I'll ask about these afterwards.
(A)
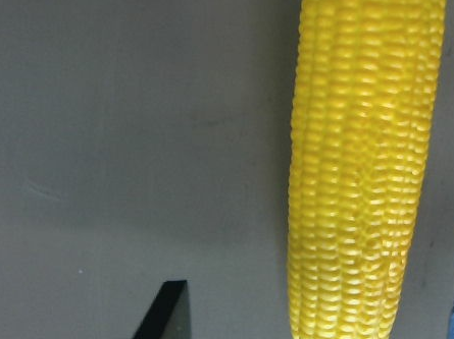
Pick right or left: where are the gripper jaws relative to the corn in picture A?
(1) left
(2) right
1
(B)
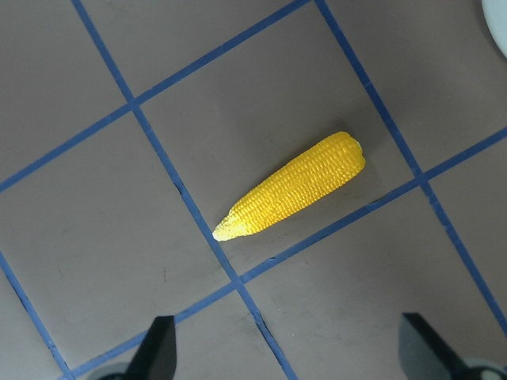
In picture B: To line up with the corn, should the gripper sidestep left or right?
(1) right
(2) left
1
